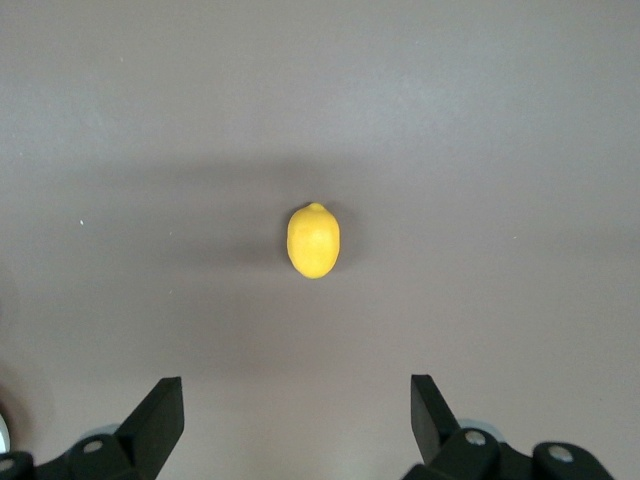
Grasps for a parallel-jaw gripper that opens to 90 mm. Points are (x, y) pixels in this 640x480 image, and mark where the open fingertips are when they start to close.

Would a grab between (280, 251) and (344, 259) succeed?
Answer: Yes

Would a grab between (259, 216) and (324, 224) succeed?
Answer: No

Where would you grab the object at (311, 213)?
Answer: [[280, 239], [348, 242]]

